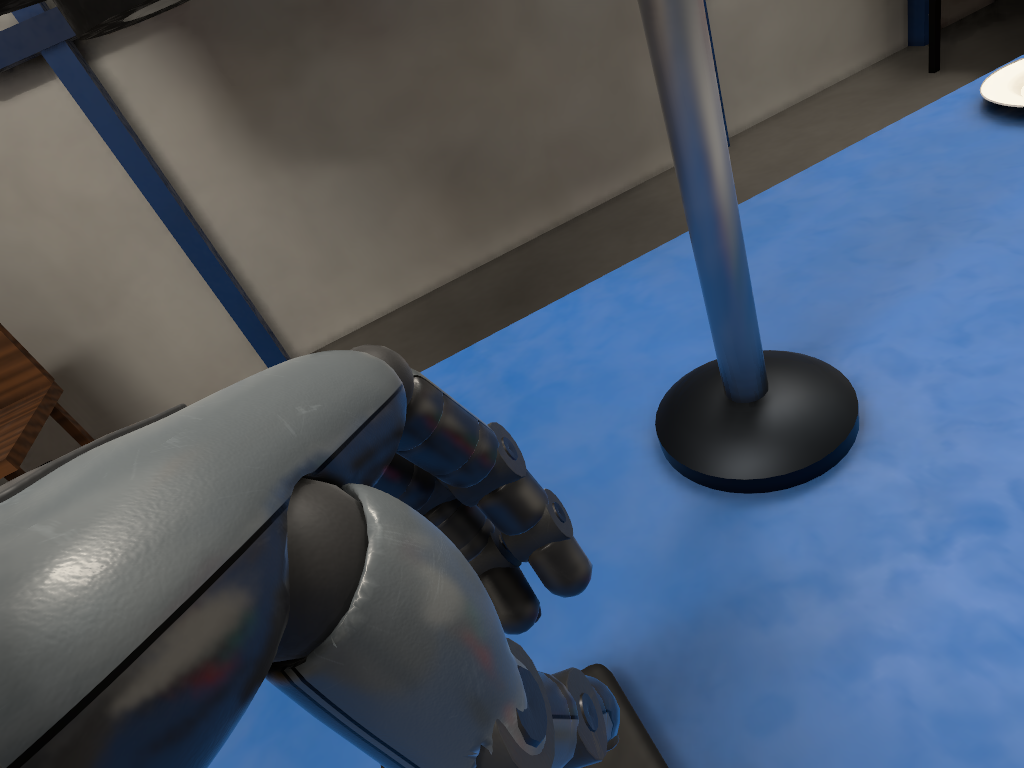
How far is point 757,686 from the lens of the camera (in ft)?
0.921

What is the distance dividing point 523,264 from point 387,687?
2.615 meters

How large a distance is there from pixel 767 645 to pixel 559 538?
0.176 metres

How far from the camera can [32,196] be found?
7.039 ft

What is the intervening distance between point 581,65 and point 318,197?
46.40 inches

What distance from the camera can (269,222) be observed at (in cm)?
242.9

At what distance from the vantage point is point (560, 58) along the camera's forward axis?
2.514 m

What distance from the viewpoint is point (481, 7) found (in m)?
2.341

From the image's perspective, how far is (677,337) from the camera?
1.661 feet

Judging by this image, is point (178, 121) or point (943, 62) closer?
point (178, 121)

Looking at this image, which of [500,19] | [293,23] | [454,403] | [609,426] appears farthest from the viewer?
[500,19]

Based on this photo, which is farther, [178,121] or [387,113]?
[387,113]

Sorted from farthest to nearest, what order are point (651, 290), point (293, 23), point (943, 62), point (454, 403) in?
point (943, 62) > point (293, 23) > point (651, 290) > point (454, 403)

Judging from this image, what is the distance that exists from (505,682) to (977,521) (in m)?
0.303

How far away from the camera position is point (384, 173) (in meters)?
2.488

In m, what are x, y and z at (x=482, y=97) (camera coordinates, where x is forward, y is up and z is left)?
(2.482, 1.125, 0.116)

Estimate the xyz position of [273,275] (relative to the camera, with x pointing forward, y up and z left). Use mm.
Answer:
(2521, 432, 951)

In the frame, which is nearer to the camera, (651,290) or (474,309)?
(651,290)

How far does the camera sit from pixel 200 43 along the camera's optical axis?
6.926 ft

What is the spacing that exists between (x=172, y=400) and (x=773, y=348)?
105.47 inches

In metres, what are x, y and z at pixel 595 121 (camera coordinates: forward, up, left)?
(2.675, 1.110, -0.353)

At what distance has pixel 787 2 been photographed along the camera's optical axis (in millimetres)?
2721

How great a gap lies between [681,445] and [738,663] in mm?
132
